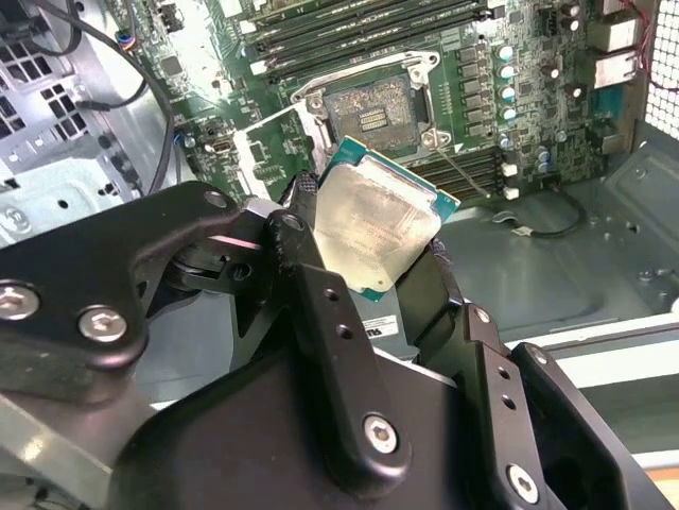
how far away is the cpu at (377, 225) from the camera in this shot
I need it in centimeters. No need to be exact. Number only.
14
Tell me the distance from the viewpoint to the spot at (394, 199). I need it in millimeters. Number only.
136
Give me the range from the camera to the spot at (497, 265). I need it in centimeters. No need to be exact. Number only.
28
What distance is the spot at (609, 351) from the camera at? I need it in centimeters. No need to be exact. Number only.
22
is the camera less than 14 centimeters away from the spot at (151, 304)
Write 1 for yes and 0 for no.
1
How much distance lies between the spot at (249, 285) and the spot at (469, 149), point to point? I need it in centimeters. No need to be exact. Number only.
25
